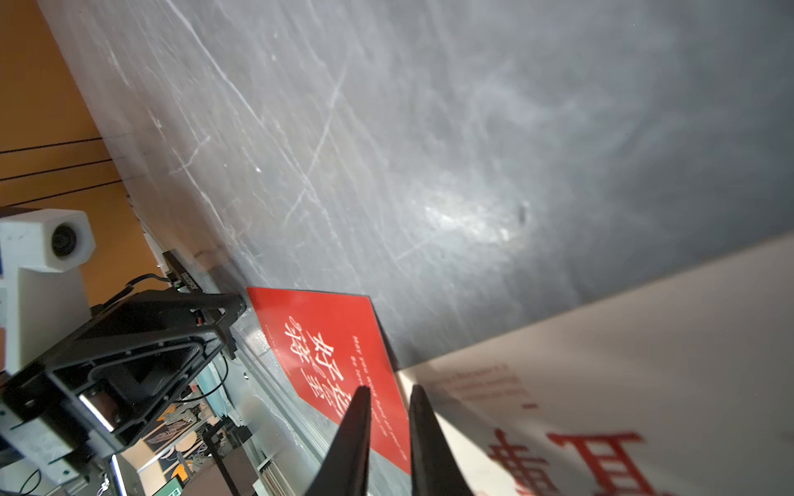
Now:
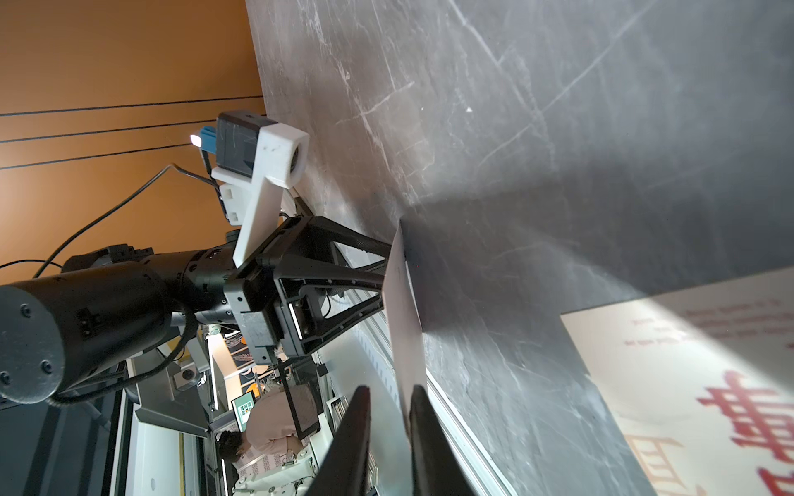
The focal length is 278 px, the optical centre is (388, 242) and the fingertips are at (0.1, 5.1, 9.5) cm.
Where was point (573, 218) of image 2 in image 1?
[362, 284]
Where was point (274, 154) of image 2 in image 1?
[23, 241]
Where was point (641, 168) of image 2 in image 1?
[388, 237]
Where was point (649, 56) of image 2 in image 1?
[358, 128]
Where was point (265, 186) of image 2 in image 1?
[26, 277]
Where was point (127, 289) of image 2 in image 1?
out of view
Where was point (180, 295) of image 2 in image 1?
out of view
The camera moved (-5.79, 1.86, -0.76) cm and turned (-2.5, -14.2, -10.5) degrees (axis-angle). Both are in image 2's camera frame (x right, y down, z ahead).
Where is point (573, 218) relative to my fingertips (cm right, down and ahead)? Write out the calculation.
Same point in image 1: (362, 284)
Lens distortion: small
Corrected for the turn = (362, 284) rotated by (2.5, 14.2, 10.5) degrees = (425, 273)
Parallax in x = 425 - 573 = -148 px
Pixels from centre = 425 - 388 = 37 px
Depth = (focal length * move right - pixels from centre * move ahead) / parallax = (278 * (-5.79) - 37 * (-0.76)) / (-148) = (-1609.62 - (-28.12)) / (-148) = -1581.5 / (-148) = 10.7 cm
Right of the camera = (x - centre x) * depth / focal length = (573 - 388) * 10.7 / 278 = 7.1 cm
Down from the camera = (y - centre y) * depth / focal length = (218 - 242) * 10.7 / 278 = -0.9 cm
From the fingertips = (right, down, depth) - fingertips = (7.1, -0.9, 10.7) - (0.1, 5.1, 9.5) = (7.0, -6.0, 1.2) cm
Between the fingers? no
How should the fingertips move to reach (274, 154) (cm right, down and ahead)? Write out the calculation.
Same point in image 1: (23, 241)
Lens distortion: small
Corrected for the turn = (23, 241) rotated by (2.5, 14.2, 10.5) degrees = (171, 184)
Parallax in x = 171 - 274 = -103 px
Pixels from centre = 171 - 388 = -217 px
Depth = (focal length * move right - pixels from centre * move ahead) / parallax = (278 * (-5.79) - (-217) * (-0.76)) / (-103) = (-1609.62 - 164.92) / (-103) = -1774.54 / (-103) = 17.2 cm
Right of the camera ~ -7.1 cm
Down from the camera ~ -5.1 cm
From the fingertips = (right, down, depth) - fingertips = (-7.1, -5.1, 17.2) - (0.1, 5.1, 9.5) = (-7.2, -10.2, 7.7) cm
Between the fingers? no
